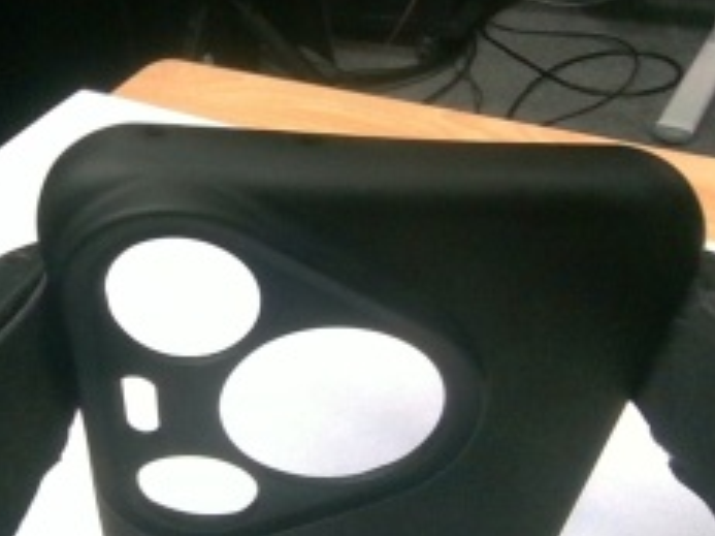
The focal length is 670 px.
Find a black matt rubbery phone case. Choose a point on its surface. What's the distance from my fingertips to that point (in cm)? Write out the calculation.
Where the fingertips would meet: pixel (336, 288), depth ≈ 11.2 cm
Black matt rubbery phone case: pixel (496, 252), depth ≈ 7.5 cm
Forward = object depth - fingertip depth = 7.5 - 11.2 = -3.7 cm
Right of the fingertips ≈ 1.5 cm
Down from the fingertips ≈ -0.7 cm
Total distance = sqrt(forward^2 + right^2 + down^2) = sqrt((-3.7)^2 + 1.5^2 + (-0.7)^2) = 4.1 cm
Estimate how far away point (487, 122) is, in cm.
48.7
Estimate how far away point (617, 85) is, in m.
1.474
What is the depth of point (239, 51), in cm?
159.8
